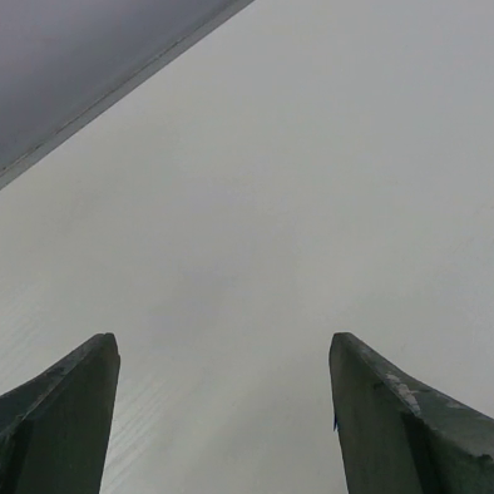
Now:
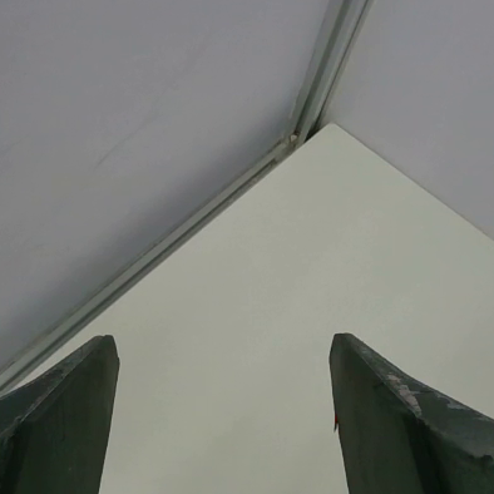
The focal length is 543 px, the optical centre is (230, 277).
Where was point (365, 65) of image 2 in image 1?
out of view
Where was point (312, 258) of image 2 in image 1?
[391, 57]
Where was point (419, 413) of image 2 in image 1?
on the gripper
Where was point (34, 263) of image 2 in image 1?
out of view
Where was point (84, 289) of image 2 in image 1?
[72, 89]
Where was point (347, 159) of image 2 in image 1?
out of view
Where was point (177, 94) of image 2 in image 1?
out of view
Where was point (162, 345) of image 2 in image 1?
[174, 164]
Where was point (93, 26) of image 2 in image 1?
out of view
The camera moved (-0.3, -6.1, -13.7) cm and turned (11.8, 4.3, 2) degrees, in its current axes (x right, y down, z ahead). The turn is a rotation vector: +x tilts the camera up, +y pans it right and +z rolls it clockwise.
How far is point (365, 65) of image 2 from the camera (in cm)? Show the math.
Same point in image 1: out of view, so can't triangulate
Estimated depth ≈ 59.5 cm
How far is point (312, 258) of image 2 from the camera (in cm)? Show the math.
Same point in image 1: (391, 57)
Lens distortion: small
Without the rotation = (391, 57) rotated by (-11.8, -4.3, -2) degrees = (334, 177)
Parallax in y = 177 - 258 = -81 px
Pixels from centre = 177 - 277 = -100 px
Depth = (focal length · move down - pixels from centre · move ahead) / parallax = (543 · (-6.1) - (-100) · (-13.7)) / (-81) = (-3312.3 - 1370) / (-81) = -4682.3 / (-81) = 57.8 cm
